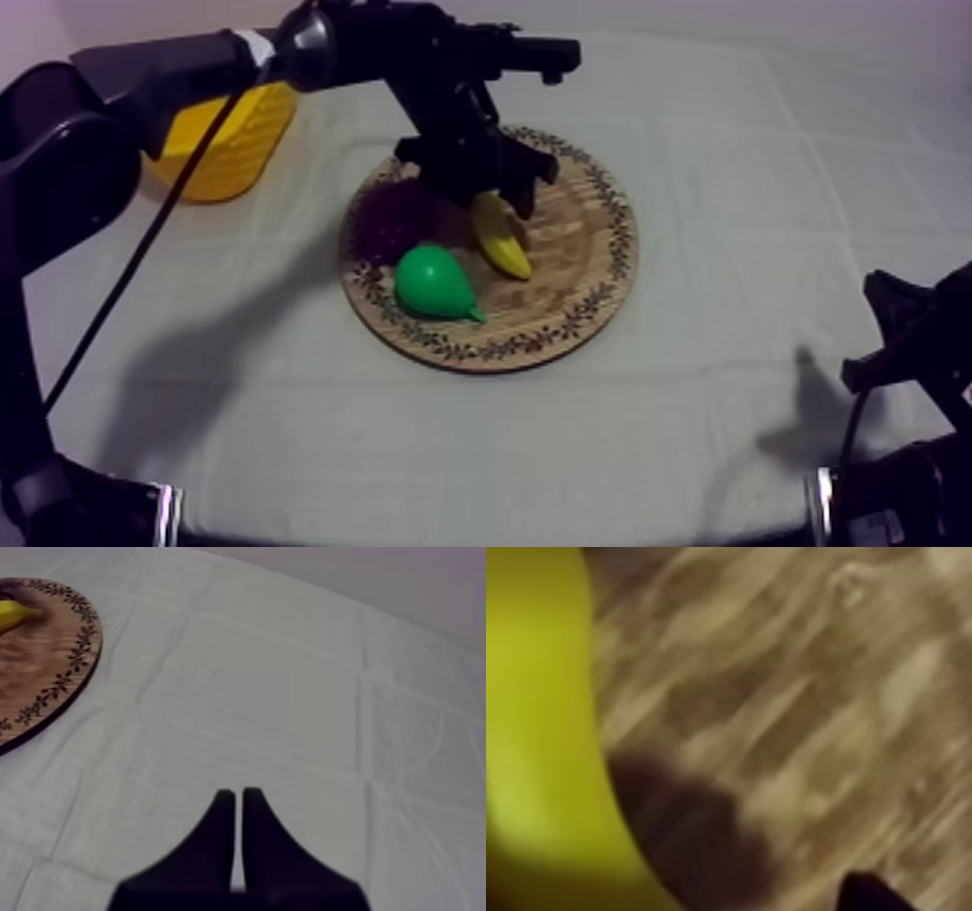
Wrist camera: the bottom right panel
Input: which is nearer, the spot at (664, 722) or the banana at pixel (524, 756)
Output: The banana at pixel (524, 756) is closer to the camera.
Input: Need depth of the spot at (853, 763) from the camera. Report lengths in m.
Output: About 0.186 m from the camera.
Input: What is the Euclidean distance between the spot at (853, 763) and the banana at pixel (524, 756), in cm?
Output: 8.5 cm
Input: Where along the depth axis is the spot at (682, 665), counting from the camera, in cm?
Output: Roughly 16.7 cm from the viewpoint.
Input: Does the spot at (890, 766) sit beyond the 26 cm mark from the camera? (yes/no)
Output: no
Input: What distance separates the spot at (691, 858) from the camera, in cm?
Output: Close to 17.6 cm.
